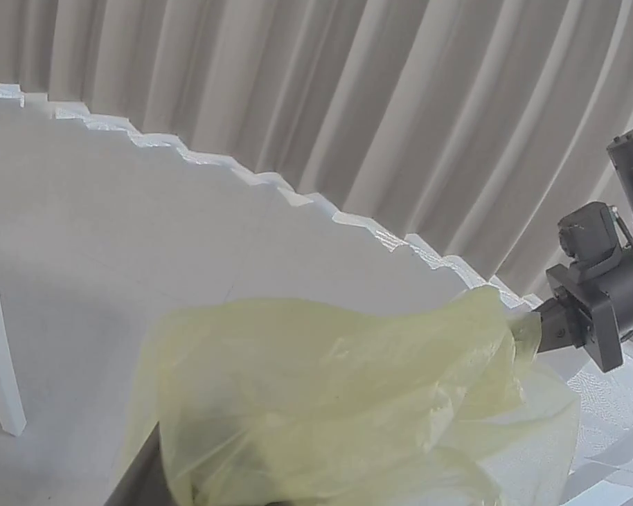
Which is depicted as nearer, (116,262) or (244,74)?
(116,262)

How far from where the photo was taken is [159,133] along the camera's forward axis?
1262 mm

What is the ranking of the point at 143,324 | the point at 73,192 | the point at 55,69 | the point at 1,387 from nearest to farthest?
the point at 1,387 → the point at 143,324 → the point at 73,192 → the point at 55,69

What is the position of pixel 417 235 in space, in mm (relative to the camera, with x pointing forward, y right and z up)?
(1416, 387, 64)

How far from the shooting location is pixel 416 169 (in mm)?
1243

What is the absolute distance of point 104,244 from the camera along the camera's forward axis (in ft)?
2.338

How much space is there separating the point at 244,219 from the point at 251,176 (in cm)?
31.7

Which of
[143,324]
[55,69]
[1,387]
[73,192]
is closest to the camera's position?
[1,387]

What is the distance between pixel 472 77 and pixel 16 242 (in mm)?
1337

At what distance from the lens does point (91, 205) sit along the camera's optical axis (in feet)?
2.603

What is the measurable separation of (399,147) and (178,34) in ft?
2.825

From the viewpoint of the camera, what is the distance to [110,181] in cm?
92.6

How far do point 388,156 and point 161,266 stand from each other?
0.858 m

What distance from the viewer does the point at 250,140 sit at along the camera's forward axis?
1.263 metres

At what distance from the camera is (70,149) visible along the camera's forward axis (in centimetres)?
97.2

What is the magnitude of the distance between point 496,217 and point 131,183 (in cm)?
125.6

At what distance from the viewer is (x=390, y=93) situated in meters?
1.119

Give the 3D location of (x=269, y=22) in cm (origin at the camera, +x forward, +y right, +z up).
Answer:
(107.8, -11.1, 77.0)

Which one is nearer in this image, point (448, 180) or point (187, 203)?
point (187, 203)

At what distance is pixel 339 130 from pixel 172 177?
588 mm

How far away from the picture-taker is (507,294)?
4.755 ft

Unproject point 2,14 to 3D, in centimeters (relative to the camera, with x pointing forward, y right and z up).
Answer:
(93.0, -125.4, 105.3)

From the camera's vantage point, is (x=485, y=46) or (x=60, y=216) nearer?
(x=60, y=216)
